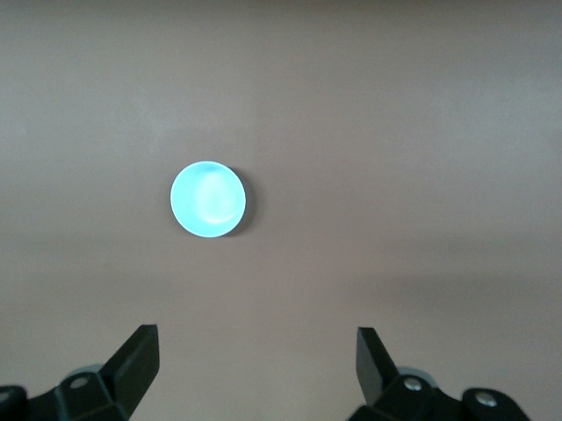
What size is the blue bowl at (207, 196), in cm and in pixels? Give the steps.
Physical span ≈ 12.0 cm
Opposite edges: (208, 161), (208, 237)
Span in pixels = 237 − 161 = 76 px
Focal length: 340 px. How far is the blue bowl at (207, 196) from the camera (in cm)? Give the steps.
Distance from the camera = focal length × physical span / span in pixels = 340 × 12.0 / 76 = 53.7 cm
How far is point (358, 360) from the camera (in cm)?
14.3
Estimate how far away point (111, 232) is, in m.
0.594
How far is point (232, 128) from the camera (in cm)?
55.8
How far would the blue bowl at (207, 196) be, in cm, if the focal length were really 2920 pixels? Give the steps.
Distance from the camera = focal length × physical span / span in pixels = 2920 × 12.0 / 76 = 461.1 cm
